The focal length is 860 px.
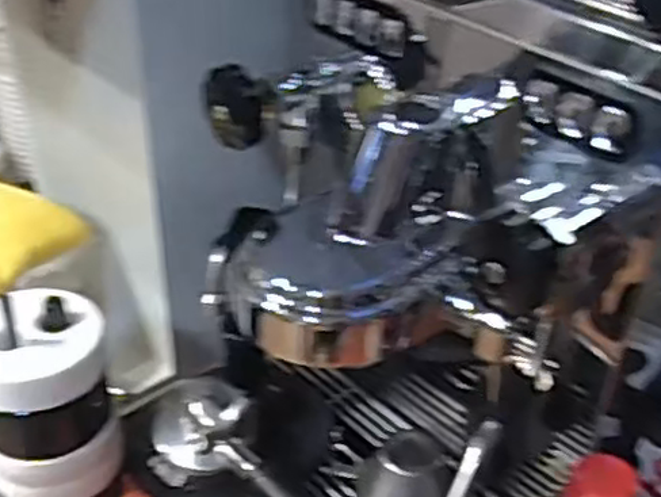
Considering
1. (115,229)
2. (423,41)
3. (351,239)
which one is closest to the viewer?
(351,239)

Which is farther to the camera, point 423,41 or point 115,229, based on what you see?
point 115,229

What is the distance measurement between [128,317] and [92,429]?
197 mm

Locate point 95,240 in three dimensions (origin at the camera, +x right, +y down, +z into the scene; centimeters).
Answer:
(-19.4, -0.5, 71.4)

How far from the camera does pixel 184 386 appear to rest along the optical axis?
564 mm

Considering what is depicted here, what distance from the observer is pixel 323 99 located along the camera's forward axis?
55.7 cm

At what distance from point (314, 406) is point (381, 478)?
3.38 inches

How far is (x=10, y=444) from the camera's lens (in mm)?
524

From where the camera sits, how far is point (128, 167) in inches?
24.82

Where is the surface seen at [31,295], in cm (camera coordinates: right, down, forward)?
(-17.8, 2.9, 51.0)

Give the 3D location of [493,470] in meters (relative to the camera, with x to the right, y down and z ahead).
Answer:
(0.112, 0.153, 0.583)

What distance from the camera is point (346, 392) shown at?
640mm

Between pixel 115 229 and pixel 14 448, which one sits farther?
pixel 115 229

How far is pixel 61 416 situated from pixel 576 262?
319mm

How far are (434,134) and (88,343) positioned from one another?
0.233 metres

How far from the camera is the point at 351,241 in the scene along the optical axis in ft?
1.585

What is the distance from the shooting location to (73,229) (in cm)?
65.5

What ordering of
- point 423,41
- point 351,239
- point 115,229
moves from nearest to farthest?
point 351,239
point 423,41
point 115,229

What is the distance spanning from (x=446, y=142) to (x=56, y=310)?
0.248 m

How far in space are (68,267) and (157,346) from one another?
155mm

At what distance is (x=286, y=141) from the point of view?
57.3cm

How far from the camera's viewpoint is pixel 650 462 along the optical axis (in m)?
0.527
